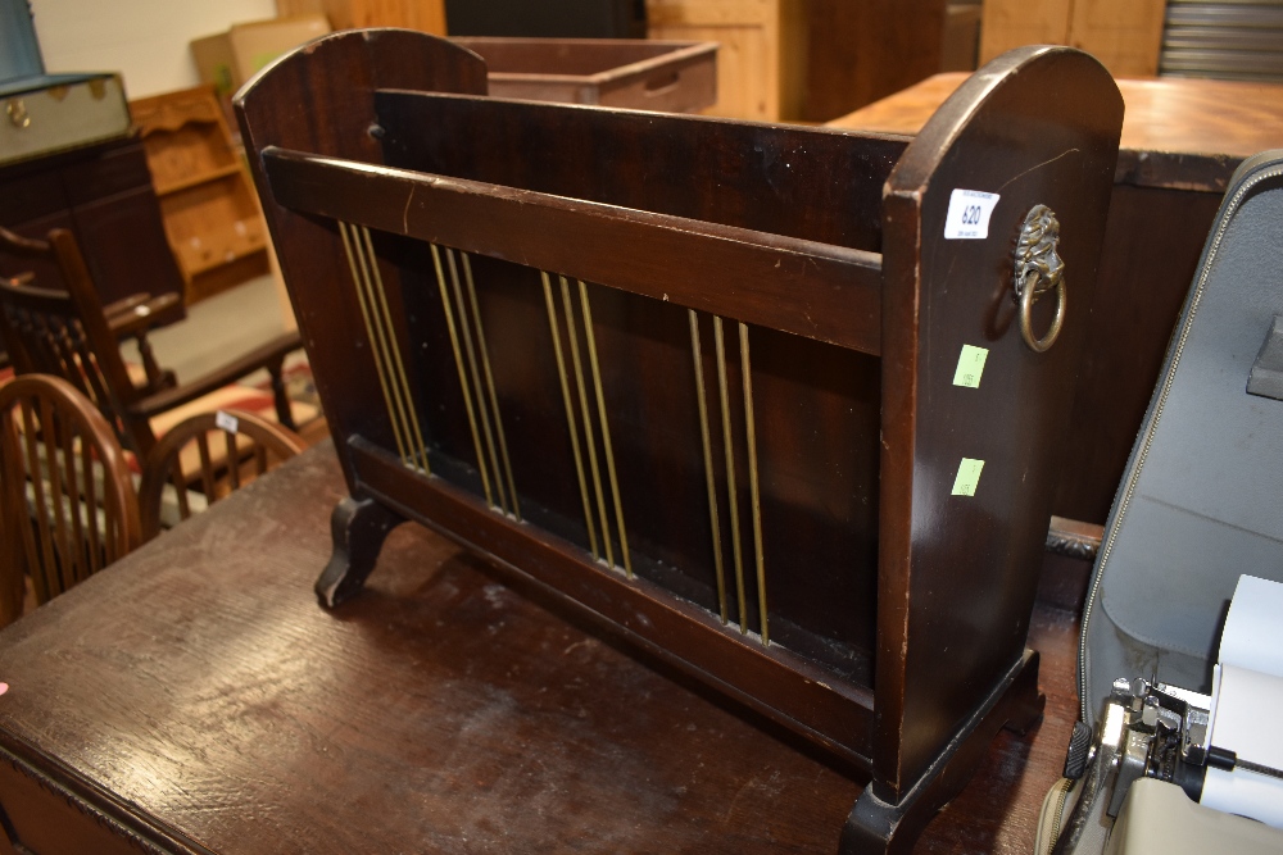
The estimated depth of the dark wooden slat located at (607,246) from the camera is 77 centimeters.
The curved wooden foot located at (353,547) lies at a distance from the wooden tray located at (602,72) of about 82 centimeters.
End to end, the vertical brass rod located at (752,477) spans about 17 centimeters.
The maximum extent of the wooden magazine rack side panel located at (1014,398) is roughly 37 centimeters.
